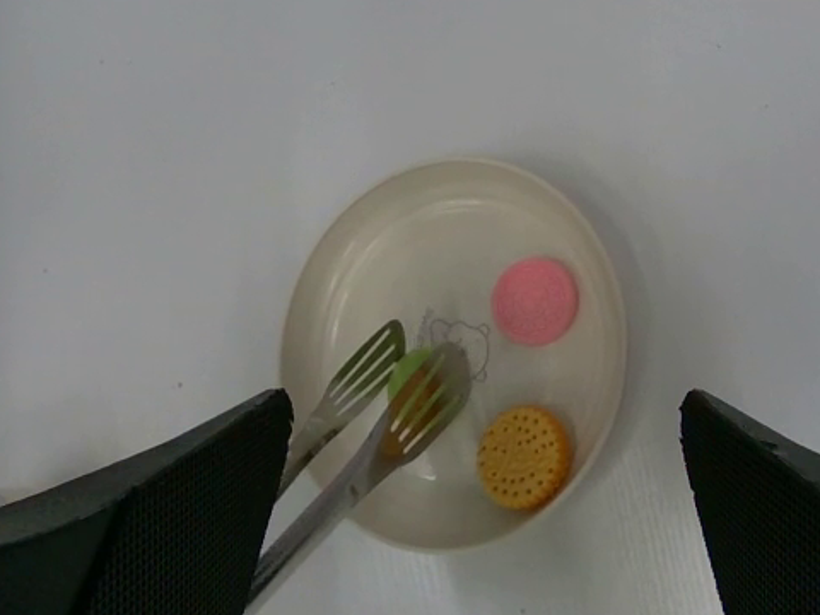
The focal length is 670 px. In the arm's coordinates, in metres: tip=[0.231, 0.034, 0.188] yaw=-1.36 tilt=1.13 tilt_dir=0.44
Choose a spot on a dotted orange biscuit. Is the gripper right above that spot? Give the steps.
Dotted orange biscuit: at (525, 455)
Where the gripper would land: (651, 423)
Offset right in the image ≈ -0.053 m
Offset up in the image ≈ -0.015 m
Image right, in the arm's axes = (cos(yaw), sin(yaw)) = (cos(-1.36), sin(-1.36)) = (0.209, -0.978)
Image up, in the arm's axes = (-sin(yaw), cos(yaw)) = (0.978, 0.209)
Move = offset right × image right + offset up × image up = -0.053 × (0.209, -0.978) + (-0.015) × (0.978, 0.209) = (-0.026, 0.049) m
Target = tip + move = (0.231, 0.034) + (-0.026, 0.049) = (0.205, 0.083) m
Length of the move = √((-0.026)² + 0.049²) = 0.055 m
Lined up (within 0.02 m)? 0.055 ≥ 0.02, so no
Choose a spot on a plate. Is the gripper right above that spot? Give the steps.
Plate: at (419, 251)
Where the gripper would land: (651, 423)
Offset right in the image ≈ -0.120 m
Offset up in the image ≈ 0.093 m
Image right, in the arm's axes = (cos(yaw), sin(yaw)) = (cos(-1.36), sin(-1.36)) = (0.209, -0.978)
Image up, in the arm's axes = (-sin(yaw), cos(yaw)) = (0.978, 0.209)
Move = offset right × image right + offset up × image up = -0.120 × (0.209, -0.978) + 0.093 × (0.978, 0.209) = (0.066, 0.137) m
Target = tip + move = (0.231, 0.034) + (0.066, 0.137) = (0.297, 0.171) m
Length of the move = √(0.066² + 0.137²) = 0.152 m
Lined up (within 0.02 m)? 0.152 ≥ 0.02, so no
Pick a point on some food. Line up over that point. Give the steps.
Food: at (533, 301)
Where the gripper would land: (651, 423)
Offset right in the image ≈ -0.052 m
Offset up in the image ≈ 0.059 m
Image right, in the arm's axes = (cos(yaw), sin(yaw)) = (cos(-1.36), sin(-1.36)) = (0.209, -0.978)
Image up, in the arm's axes = (-sin(yaw), cos(yaw)) = (0.978, 0.209)
Move = offset right × image right + offset up × image up = -0.052 × (0.209, -0.978) + 0.059 × (0.978, 0.209) = (0.047, 0.063) m
Target = tip + move = (0.231, 0.034) + (0.047, 0.063) = (0.278, 0.097) m
Length of the move = √(0.047² + 0.063²) = 0.079 m
Lined up before the move (within 0.02 m)? 0.079 ≥ 0.02, so no
